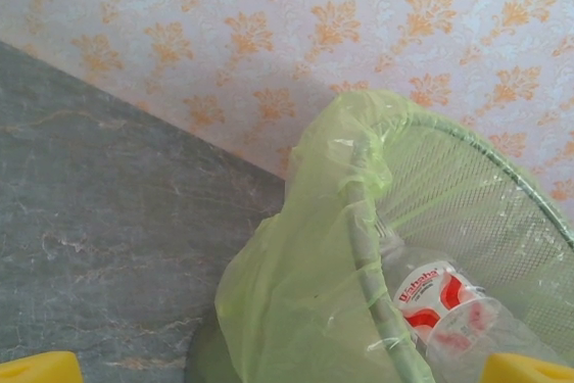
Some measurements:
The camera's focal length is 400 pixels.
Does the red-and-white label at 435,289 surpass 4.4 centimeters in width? Yes
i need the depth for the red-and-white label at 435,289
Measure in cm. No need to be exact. 30
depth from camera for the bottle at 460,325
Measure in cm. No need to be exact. 28
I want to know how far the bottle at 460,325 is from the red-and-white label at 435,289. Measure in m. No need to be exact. 0.03
